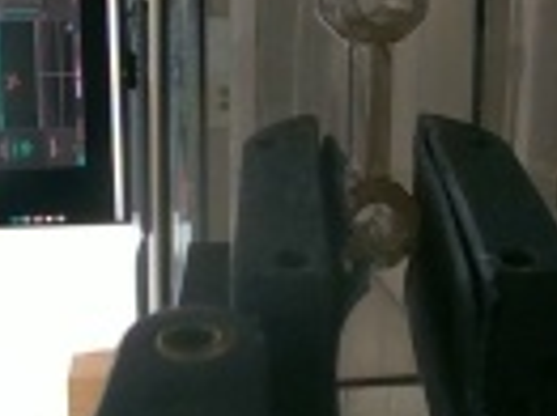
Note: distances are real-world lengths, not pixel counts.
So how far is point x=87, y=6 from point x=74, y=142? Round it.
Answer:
around 0.2 m
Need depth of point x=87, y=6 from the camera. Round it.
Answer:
around 1.5 m
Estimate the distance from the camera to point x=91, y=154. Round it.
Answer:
around 1.5 m
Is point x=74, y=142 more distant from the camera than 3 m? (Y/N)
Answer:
N
